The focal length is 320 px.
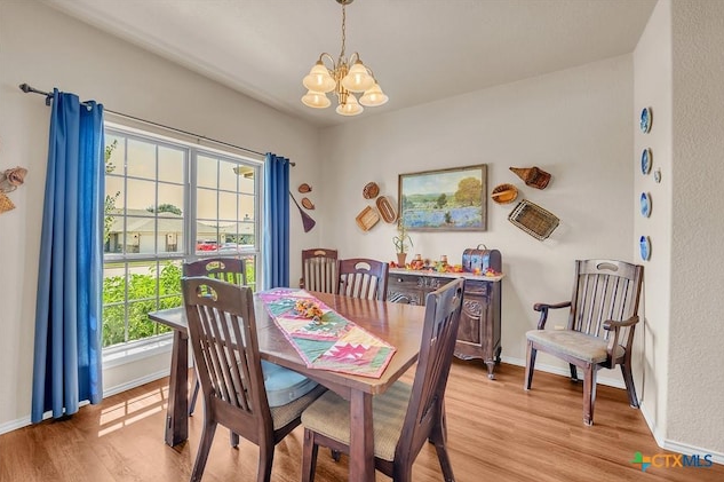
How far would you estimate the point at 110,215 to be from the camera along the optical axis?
2517 millimetres

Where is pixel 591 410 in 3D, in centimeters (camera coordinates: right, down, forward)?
(148, 109, 207)

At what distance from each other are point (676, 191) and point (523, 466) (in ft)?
5.67

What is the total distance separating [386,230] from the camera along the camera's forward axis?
12.6 ft

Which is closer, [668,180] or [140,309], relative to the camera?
[668,180]

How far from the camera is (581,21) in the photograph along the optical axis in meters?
2.20

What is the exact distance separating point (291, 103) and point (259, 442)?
3.31 m

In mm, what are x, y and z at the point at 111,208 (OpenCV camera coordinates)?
(-1967, -252, 2525)

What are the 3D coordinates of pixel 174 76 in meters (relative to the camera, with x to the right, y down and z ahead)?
(-1.62, -1.43, 2.78)

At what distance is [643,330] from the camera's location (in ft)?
7.52

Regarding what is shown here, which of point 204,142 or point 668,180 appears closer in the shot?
point 668,180

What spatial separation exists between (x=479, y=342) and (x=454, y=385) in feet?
1.44

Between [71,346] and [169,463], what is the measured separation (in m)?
1.07

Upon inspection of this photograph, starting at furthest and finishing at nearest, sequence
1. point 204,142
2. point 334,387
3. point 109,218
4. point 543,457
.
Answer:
1. point 204,142
2. point 109,218
3. point 543,457
4. point 334,387

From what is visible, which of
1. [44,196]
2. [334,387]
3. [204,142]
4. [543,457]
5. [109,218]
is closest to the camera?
[334,387]

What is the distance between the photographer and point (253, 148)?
3.49 meters

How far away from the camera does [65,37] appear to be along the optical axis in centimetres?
219

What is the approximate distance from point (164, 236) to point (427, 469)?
2.70 meters

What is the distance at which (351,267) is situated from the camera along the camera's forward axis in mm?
2551

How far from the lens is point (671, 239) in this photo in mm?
1799

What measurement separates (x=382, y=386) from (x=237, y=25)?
2515mm

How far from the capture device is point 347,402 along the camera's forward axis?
1.43 metres

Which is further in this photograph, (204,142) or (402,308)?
(204,142)
